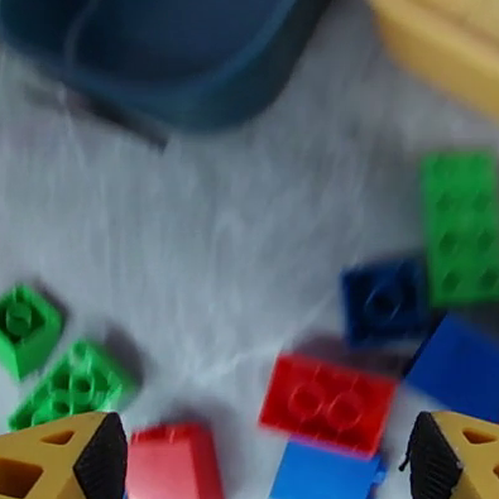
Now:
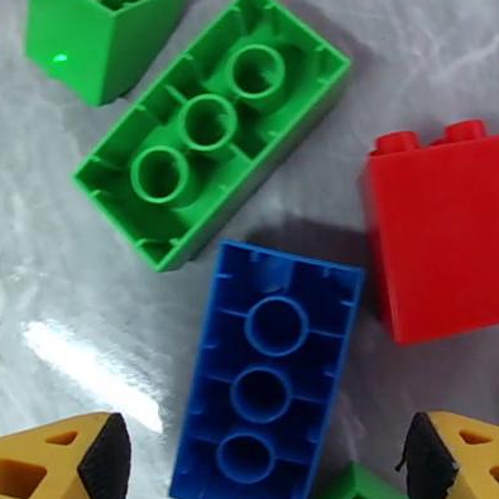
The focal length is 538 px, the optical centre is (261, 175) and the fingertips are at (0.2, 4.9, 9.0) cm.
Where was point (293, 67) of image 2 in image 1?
[100, 385]
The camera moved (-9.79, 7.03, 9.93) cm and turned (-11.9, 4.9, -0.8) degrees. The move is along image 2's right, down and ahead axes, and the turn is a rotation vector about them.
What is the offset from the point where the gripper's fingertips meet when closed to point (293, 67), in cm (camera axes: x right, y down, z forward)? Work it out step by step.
Match in image 1: (100, 385)
Lens distortion: too large to triangulate
Estimated depth: about 12.6 cm
Right of the camera = (x - centre x) * depth / focal length = (293 - 261) * 12.6 / 538 = 0.7 cm
Down from the camera = (y - centre y) * depth / focal length = (67 - 175) * 12.6 / 538 = -2.5 cm
Offset = (right, down, depth) - fingertips = (0.7, -2.5, 12.6) - (0.2, 4.9, 9.0) = (0.5, -7.4, 3.6) cm
Between the fingers? no
